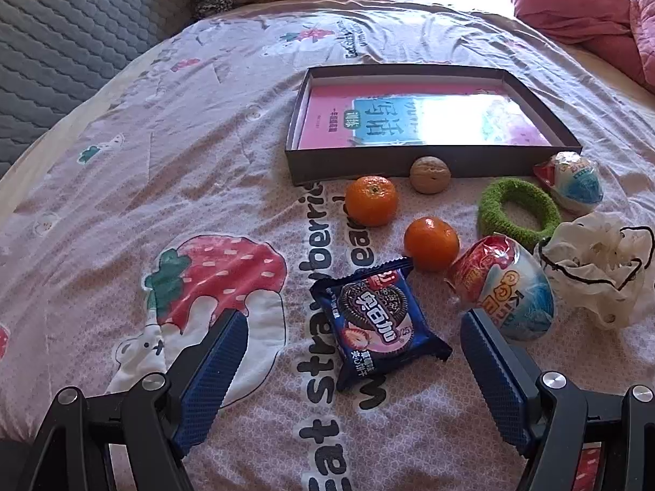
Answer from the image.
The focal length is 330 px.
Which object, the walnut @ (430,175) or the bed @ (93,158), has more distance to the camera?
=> For the walnut @ (430,175) versus the bed @ (93,158), the deeper object is the bed.
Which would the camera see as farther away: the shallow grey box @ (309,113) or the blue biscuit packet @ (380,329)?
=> From the camera's viewpoint, the farther of the shallow grey box @ (309,113) and the blue biscuit packet @ (380,329) is the shallow grey box.
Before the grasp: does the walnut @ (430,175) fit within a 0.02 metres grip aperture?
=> No
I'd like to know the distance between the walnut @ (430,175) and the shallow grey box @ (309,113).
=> As the crow flies, the walnut @ (430,175) to the shallow grey box @ (309,113) is 0.195 metres.
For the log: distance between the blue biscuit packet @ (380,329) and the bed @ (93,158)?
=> A straight line from the blue biscuit packet @ (380,329) to the bed @ (93,158) would be 0.422 metres long.
